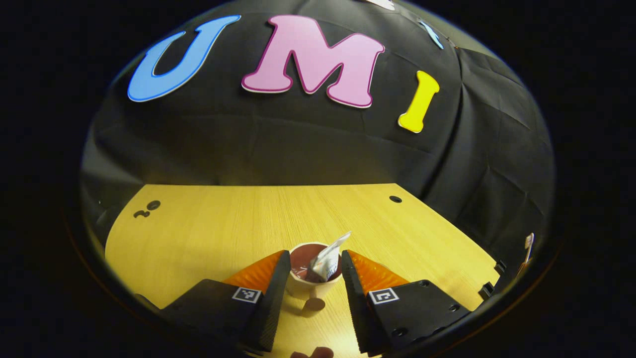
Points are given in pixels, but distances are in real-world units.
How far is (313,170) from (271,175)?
13.7 cm

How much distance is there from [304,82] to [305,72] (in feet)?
0.10

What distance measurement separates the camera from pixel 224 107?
30.2 centimetres

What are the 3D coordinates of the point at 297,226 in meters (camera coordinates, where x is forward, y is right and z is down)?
(0.361, -0.046, 0.117)

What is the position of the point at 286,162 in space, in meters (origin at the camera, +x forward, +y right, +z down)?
(0.469, -0.093, -0.070)

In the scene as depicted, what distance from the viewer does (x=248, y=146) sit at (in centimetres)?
39.5

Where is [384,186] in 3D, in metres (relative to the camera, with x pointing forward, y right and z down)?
(0.679, 0.307, 0.015)

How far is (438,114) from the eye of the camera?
49.9 centimetres

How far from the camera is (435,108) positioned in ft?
1.56

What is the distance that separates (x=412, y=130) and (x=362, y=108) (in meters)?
0.26

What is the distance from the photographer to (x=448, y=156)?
0.63 m

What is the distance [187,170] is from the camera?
1.217ft

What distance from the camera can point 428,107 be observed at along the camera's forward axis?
463mm

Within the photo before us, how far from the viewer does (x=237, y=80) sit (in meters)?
0.27

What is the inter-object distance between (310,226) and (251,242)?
14.8 centimetres

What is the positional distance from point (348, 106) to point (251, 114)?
0.27m

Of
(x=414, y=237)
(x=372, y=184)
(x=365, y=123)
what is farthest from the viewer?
(x=372, y=184)

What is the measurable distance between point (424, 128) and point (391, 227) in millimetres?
490

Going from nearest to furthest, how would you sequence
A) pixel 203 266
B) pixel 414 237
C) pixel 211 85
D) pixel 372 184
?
pixel 203 266 < pixel 211 85 < pixel 414 237 < pixel 372 184

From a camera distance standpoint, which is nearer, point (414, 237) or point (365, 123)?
point (414, 237)

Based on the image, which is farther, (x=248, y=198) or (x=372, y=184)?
(x=372, y=184)

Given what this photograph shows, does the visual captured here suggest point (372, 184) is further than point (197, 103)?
Yes

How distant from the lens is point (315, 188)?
557mm
